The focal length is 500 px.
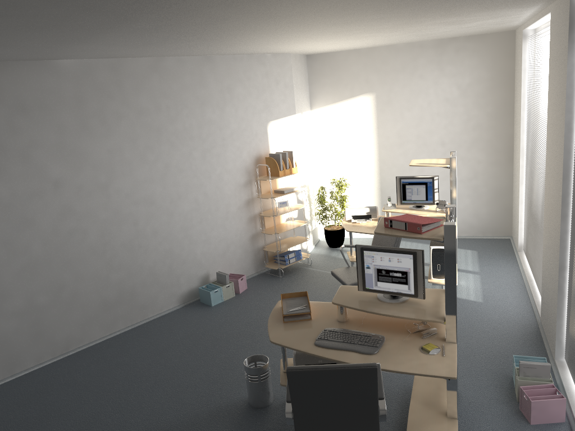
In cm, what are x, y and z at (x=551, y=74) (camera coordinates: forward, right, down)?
(427, 227, -121)

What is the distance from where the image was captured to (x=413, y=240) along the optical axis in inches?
311

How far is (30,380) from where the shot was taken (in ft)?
15.9

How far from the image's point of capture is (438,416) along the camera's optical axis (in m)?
3.56

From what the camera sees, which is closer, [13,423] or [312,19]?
[312,19]

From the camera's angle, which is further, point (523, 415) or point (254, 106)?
point (254, 106)

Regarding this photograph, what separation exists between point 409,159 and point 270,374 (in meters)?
4.45

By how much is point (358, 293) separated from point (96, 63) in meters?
3.57

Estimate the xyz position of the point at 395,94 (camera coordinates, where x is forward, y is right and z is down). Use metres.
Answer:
(7.54, 1.64, -1.83)

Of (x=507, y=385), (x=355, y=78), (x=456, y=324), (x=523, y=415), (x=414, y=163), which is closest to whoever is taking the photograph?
(x=456, y=324)

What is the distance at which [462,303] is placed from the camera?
5.56 m

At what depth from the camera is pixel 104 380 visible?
15.5ft

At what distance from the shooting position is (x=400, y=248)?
3602 mm

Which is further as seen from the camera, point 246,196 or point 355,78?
point 355,78

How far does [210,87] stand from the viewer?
618 cm

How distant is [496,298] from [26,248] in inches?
197

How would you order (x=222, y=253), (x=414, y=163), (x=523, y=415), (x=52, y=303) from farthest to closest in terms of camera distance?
(x=222, y=253), (x=414, y=163), (x=52, y=303), (x=523, y=415)

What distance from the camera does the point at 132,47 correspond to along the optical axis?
449 centimetres

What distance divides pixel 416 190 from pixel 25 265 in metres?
4.46

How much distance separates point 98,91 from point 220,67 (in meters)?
1.64

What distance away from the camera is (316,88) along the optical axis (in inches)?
311

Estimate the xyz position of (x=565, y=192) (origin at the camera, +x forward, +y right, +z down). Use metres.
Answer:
(3.89, 2.18, -0.18)

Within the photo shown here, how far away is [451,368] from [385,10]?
8.33 ft
